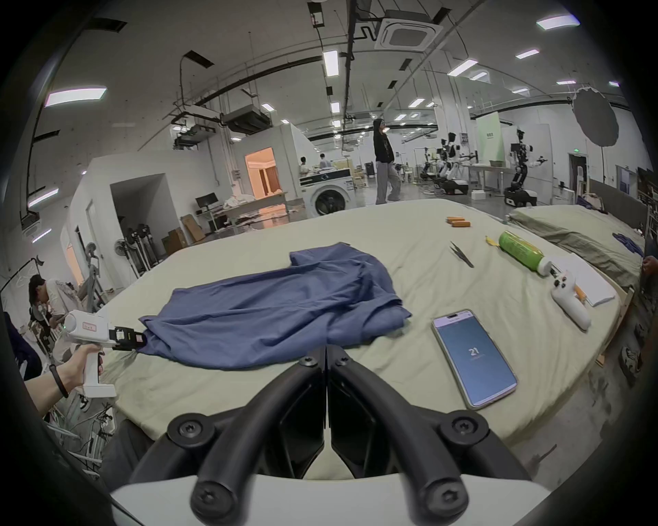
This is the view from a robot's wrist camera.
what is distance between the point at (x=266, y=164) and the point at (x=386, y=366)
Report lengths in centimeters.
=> I get 789 centimeters.
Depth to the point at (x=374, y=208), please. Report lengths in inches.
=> The depth is 41 inches.
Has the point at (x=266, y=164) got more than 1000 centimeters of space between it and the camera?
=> No
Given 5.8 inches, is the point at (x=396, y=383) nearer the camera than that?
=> No
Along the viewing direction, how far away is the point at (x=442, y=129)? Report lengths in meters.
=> Somewhere near 4.98 meters.
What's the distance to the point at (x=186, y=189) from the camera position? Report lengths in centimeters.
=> Roughly 473 centimeters from the viewpoint.
